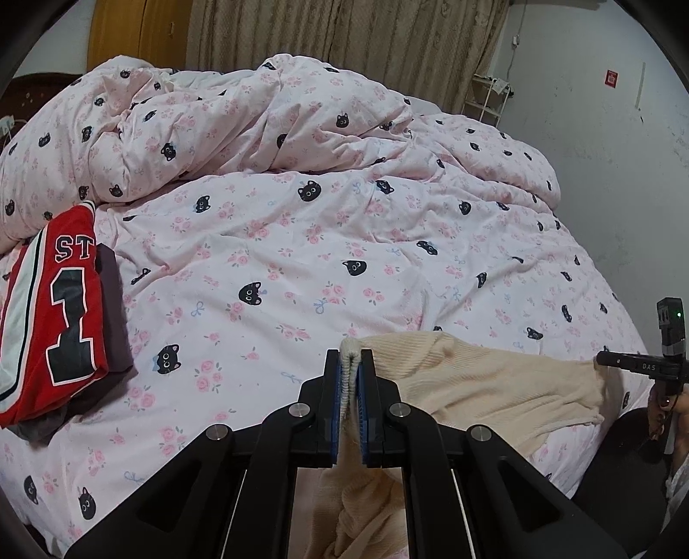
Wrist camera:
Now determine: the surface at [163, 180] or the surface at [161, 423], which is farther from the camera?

the surface at [163, 180]

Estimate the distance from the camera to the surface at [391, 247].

14 inches

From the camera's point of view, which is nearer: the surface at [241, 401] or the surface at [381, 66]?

the surface at [241, 401]

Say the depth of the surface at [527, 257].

16 inches

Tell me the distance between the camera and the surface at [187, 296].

10 inches

